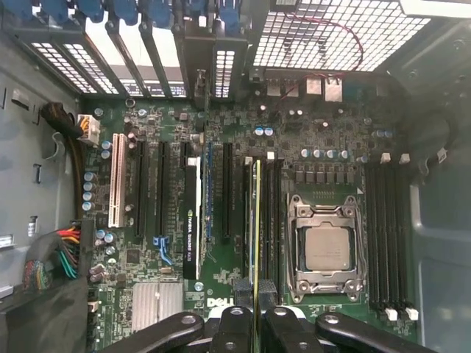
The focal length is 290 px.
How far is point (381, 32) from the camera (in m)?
0.207
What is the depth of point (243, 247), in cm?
27.6
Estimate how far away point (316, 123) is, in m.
0.296
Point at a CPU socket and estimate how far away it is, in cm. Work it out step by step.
Location: (326, 259)
Edge pixels: (324, 205), (326, 292)
Span in pixels = √((326 − 324)² + (292 − 205)²) = 87 px
Physical span ≈ 8.3 cm
Distance from the camera = focal length × physical span / span in pixels = 290 × 8.3 / 87 = 27.7 cm
